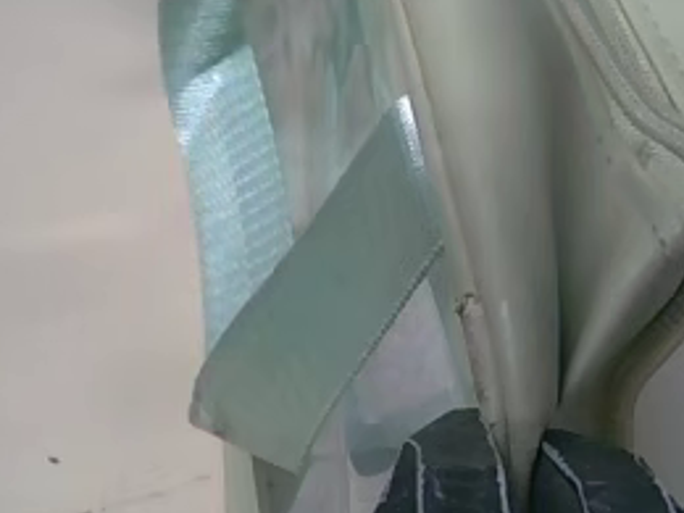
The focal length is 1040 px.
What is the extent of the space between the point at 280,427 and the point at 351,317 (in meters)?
0.03

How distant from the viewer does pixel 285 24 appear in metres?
0.19

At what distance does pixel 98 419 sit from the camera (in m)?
0.26

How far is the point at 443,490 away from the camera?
76 mm

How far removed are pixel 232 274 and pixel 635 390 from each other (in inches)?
4.70

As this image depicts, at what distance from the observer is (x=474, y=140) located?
0.10 metres

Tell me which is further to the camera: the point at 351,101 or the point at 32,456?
the point at 32,456

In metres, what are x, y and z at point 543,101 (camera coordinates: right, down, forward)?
(0.021, -0.016, 0.110)

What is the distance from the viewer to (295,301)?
0.13m

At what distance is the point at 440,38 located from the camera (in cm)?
11.1

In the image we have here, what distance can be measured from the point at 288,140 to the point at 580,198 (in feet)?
0.31

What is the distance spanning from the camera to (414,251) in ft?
0.35

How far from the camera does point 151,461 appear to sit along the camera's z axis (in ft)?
0.83

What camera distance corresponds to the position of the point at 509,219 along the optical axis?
99 mm

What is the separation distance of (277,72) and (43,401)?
11.1cm

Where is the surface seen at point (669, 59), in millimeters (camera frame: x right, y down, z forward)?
(40, -24, 125)

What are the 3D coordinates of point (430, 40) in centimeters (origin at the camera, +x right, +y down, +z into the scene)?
(1.0, -2.3, 11.1)

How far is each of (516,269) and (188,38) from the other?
0.15 metres
